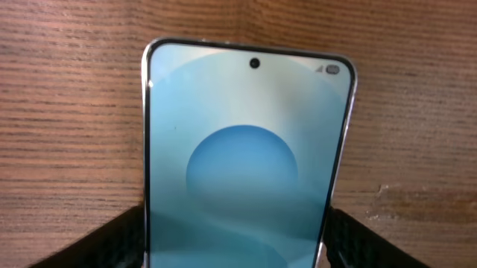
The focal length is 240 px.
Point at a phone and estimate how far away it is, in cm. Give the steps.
Location: (247, 104)
Edge pixels: (144, 153), (340, 153)
Size in pixels = 340 - 144 = 196 px
Physical size: about 7.3 cm
Depth = focal length * physical size / size in pixels = 240 * 7.3 / 196 = 8.9 cm
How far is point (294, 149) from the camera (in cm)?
8.9
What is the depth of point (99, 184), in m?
0.09
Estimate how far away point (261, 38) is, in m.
0.09
